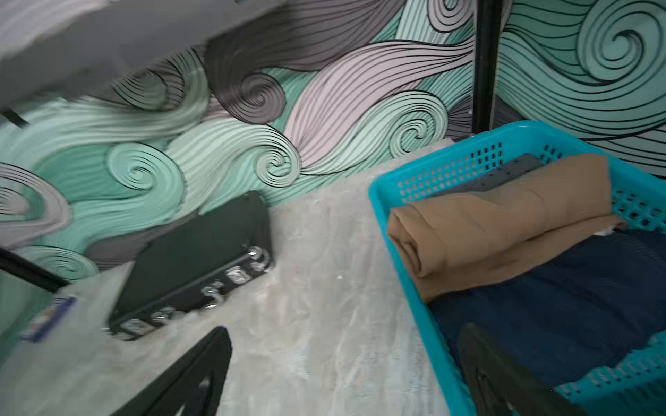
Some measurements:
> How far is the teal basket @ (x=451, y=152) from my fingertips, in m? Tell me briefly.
I estimate 0.353 m.
